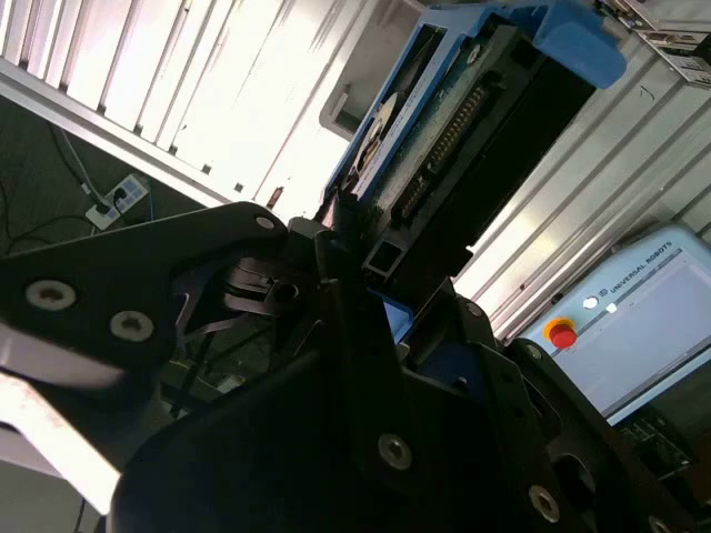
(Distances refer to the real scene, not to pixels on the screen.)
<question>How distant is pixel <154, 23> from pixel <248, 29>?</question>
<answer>90 millimeters.</answer>
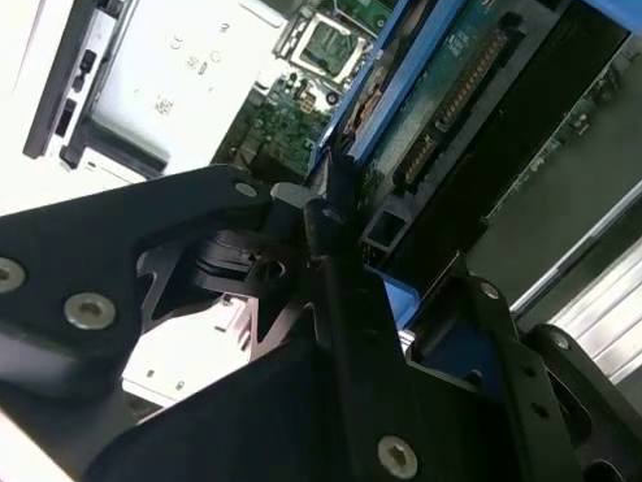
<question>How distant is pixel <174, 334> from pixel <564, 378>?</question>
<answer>581 millimeters.</answer>
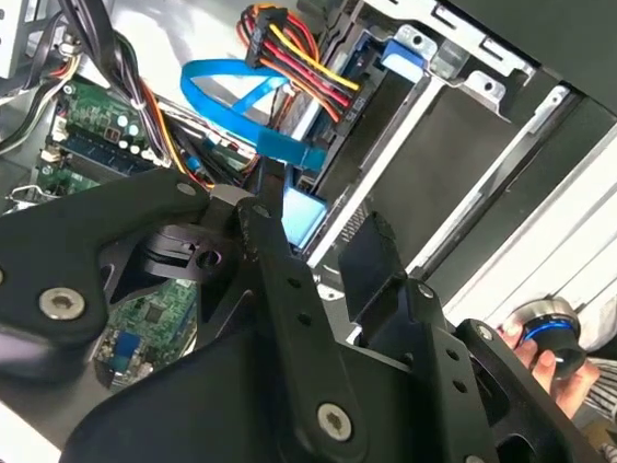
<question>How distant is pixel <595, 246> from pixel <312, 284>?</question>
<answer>422 millimeters.</answer>
